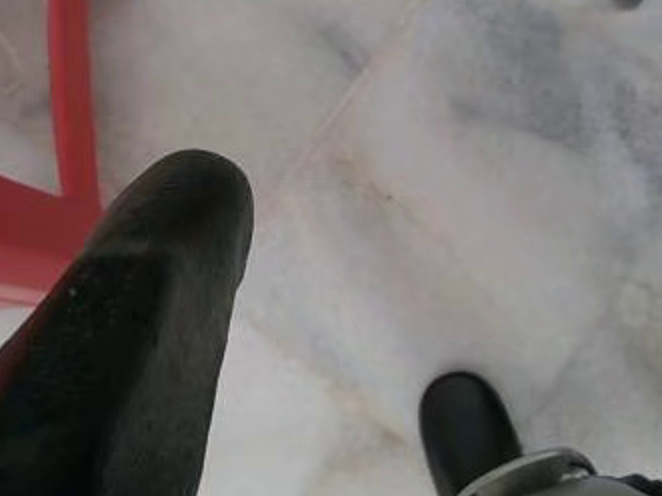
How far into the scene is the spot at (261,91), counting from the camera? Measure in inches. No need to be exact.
27 in
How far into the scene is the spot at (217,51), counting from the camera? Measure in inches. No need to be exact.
28 in
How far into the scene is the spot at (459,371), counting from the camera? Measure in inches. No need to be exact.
26 in
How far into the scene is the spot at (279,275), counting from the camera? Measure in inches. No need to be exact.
27 in
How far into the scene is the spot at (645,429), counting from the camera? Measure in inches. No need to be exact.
25 in
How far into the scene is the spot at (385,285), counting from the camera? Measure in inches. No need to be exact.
26 in
